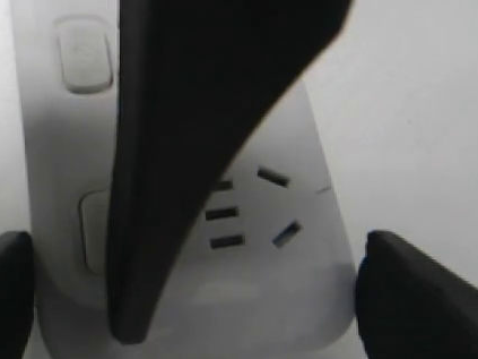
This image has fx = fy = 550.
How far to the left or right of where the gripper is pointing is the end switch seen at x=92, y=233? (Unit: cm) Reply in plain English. The lateral shift required before the jaws line up with the end switch seen at x=92, y=233 is 2.3 cm to the left.
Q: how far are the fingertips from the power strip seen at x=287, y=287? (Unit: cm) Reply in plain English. Distance from the claw tips to the power strip seen at x=287, y=287 is estimated at 1.8 cm.
